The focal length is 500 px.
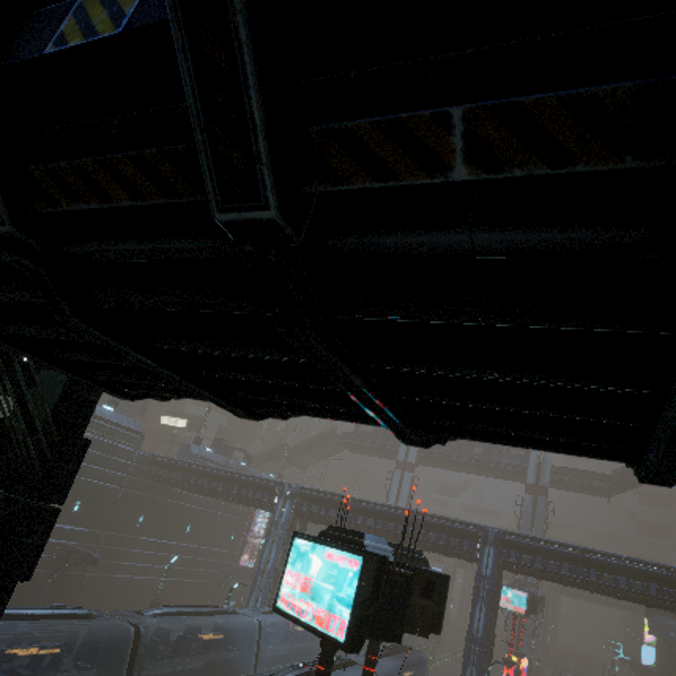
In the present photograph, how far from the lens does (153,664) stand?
61.9 ft

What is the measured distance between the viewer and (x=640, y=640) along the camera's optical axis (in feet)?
234

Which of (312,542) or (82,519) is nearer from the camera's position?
(312,542)

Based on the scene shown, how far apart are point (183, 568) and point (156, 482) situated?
9.53m

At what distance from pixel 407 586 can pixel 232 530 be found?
45.1m

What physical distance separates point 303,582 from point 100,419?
31892 millimetres

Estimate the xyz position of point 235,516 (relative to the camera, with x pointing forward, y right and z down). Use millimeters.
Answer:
(49992, -9989, 17817)

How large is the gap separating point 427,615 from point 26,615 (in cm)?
1249

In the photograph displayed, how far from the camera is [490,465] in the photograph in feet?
174

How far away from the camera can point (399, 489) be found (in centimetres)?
5449

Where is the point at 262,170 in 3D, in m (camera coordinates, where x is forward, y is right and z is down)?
(1.51, -0.22, -0.48)

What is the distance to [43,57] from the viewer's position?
1938 millimetres

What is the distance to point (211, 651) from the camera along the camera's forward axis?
23.8 metres

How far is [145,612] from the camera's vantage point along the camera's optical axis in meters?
19.7

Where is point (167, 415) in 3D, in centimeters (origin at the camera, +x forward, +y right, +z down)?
(7562, -2488, 1170)

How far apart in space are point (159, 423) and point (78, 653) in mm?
59526

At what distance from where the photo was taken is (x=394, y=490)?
180 feet

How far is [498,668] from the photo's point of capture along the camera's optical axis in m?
65.2

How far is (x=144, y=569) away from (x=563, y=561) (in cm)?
3142
